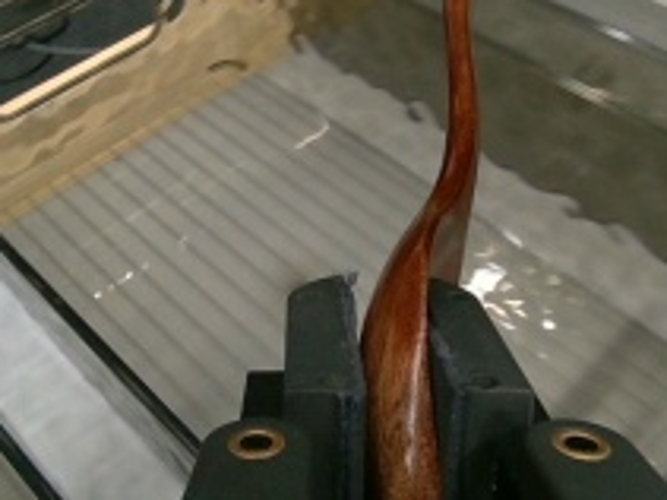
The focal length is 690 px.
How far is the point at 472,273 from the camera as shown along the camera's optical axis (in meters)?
0.256

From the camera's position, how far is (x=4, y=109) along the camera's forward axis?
0.876ft

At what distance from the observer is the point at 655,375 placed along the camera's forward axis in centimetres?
23.0

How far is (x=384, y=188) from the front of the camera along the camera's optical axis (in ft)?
0.927

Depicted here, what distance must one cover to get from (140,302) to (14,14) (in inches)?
4.53

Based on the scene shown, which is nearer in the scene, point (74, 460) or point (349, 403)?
point (349, 403)

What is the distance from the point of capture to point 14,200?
0.923 feet

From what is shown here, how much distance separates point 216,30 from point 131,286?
130 millimetres

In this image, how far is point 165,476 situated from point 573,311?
150mm

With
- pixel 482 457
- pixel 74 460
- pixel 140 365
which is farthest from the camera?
pixel 140 365

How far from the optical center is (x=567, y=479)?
0.065m

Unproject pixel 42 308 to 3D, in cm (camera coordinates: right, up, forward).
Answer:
(-10.5, -2.1, 24.3)

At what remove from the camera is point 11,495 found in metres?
0.207

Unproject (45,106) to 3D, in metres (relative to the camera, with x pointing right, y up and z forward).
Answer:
(-0.117, 0.058, 0.279)

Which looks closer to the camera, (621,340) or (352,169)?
(621,340)

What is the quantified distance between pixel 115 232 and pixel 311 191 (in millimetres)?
80

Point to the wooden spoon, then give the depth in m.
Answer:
[412,387], 0.085 m

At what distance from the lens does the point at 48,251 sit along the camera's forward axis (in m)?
0.266
